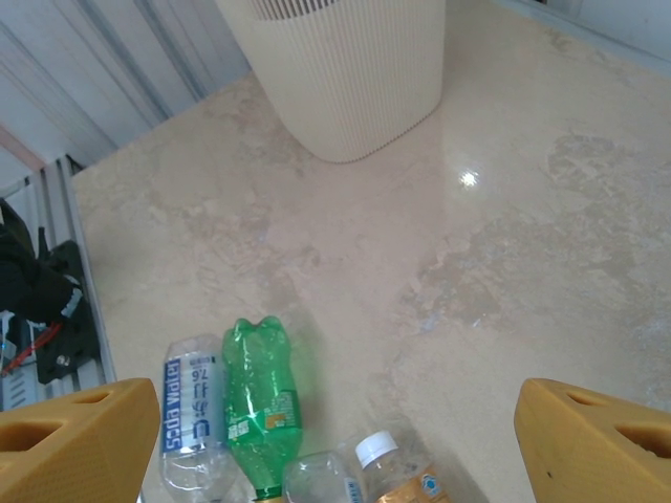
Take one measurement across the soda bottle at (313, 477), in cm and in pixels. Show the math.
Actual span ≈ 5.2 cm
Edges: (284, 477), (354, 477)
Span in the image = 354 − 284 = 70 px
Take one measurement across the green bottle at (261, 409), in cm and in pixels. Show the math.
Actual span ≈ 5.9 cm
Edges: (226, 412), (298, 407)
Span in the image = √((298 − 226)² + (412 − 407)²) = 72 px
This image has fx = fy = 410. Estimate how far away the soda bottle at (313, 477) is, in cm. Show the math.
Distance = focal length × actual span / span in the image = 410 × 5.2 / 70 = 30.5 cm
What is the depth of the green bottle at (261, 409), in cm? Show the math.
Distance = focal length × actual span / span in the image = 410 × 5.9 / 72 = 33.6 cm
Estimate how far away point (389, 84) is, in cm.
44.6
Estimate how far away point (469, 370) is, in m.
0.36
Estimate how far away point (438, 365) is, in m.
0.37
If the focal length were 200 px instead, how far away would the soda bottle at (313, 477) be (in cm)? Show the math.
Distance = focal length × actual span / span in the image = 200 × 5.2 / 70 = 14.9 cm
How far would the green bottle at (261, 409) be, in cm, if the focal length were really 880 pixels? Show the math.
Distance = focal length × actual span / span in the image = 880 × 5.9 / 72 = 72.1 cm
